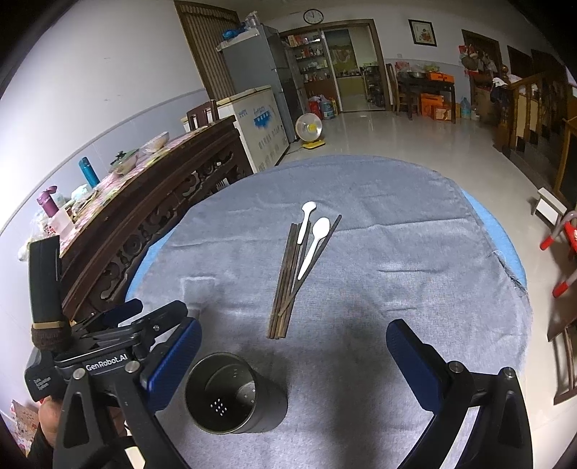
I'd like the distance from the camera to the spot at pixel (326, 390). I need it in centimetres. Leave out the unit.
23.7
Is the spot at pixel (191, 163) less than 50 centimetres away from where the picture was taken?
no
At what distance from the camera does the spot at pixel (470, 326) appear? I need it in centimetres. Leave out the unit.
22.7
